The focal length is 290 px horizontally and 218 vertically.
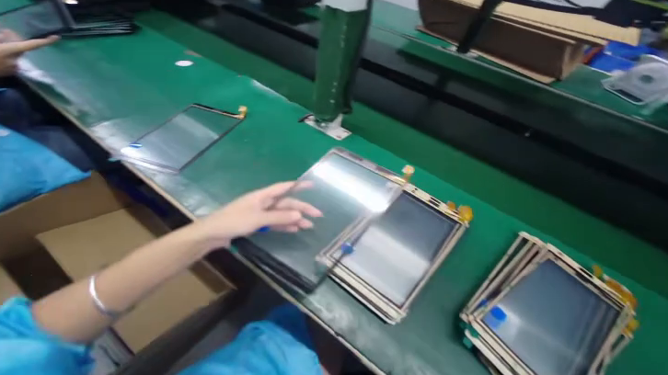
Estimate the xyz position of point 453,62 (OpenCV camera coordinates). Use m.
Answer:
(0.414, -0.567, 0.902)

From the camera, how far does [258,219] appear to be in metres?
0.356

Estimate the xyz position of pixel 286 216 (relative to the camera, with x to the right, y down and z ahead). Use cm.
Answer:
(-5.5, 4.2, 36.7)

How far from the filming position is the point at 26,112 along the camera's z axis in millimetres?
697

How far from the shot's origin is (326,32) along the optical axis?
349 mm

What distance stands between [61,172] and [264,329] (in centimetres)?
60.4

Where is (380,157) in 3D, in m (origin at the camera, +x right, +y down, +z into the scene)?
(0.087, -0.076, 0.540)

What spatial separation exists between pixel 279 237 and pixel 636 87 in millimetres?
1197

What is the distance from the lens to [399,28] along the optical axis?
0.983 meters

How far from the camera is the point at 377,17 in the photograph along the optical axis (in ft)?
3.275

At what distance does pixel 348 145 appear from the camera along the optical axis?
0.567m

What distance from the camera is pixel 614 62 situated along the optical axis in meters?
2.051

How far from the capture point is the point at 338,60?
383 mm

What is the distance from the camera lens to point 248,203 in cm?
36.8
